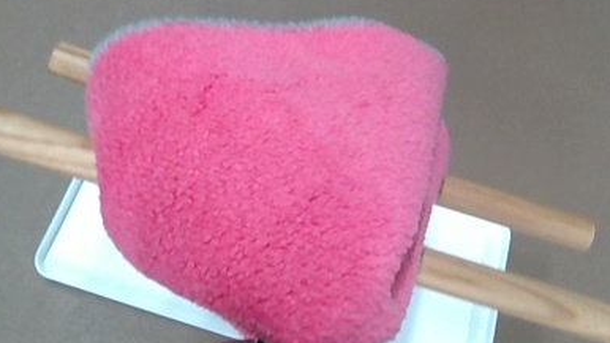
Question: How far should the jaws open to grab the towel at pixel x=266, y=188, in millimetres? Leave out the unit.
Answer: 87

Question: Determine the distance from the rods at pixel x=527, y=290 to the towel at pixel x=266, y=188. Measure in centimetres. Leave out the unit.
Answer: 11.9

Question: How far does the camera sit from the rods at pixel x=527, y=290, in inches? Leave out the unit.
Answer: 8.5

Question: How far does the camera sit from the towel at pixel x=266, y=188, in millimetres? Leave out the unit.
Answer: 146

